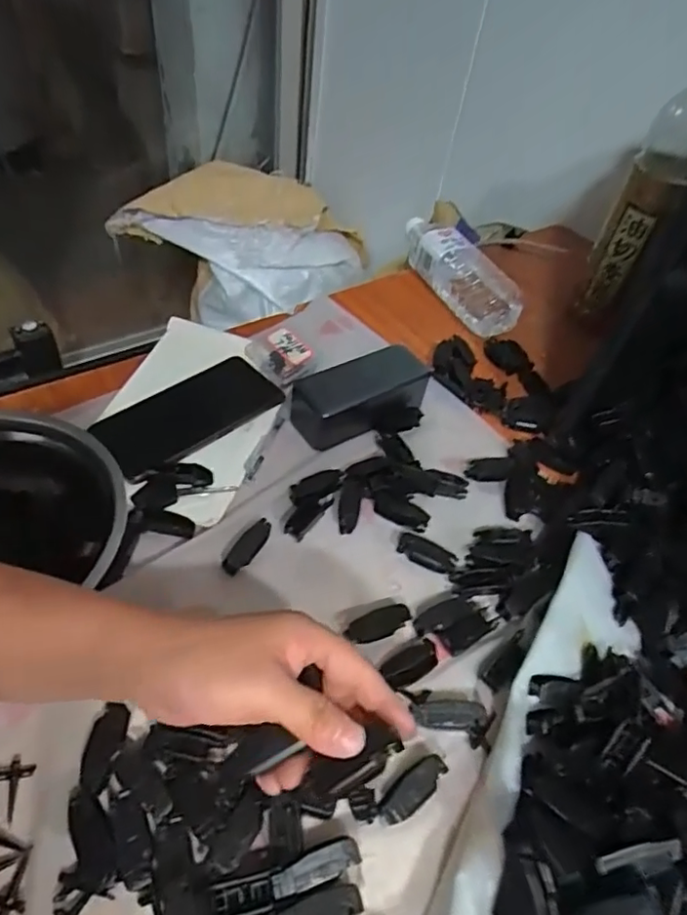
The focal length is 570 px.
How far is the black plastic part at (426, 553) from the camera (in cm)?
46.1
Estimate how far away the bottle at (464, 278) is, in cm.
70.1
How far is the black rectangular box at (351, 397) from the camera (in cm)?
54.6
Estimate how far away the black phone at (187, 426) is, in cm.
52.2
